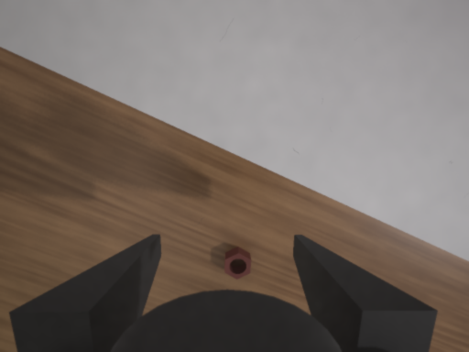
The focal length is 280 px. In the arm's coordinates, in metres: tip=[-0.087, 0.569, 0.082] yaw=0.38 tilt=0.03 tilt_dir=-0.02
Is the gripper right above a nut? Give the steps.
Nut: at (239, 269)
Where the gripper would land: (225, 213)
Error right in the image: about 0.010 m
Error up in the image: about -0.044 m
Image right, in the arm's axes = (cos(yaw), sin(yaw)) = (cos(0.38), sin(0.38)) = (0.929, 0.371)
Image up, in the arm's axes = (-sin(yaw), cos(yaw)) = (-0.371, 0.929)
Move = error right * image right + error up * image up = 0.010 * (0.929, 0.371) + (-0.044) * (-0.371, 0.929) = (0.026, -0.037) m
Target = tip + move = (-0.087, 0.569) + (0.026, -0.037) = (-0.061, 0.532) m
Distance to move = sqrt(0.026^2 + (-0.037)^2) = 0.045 m
Lined up (within 0.02 m)? 0.045 >= 0.02, so no
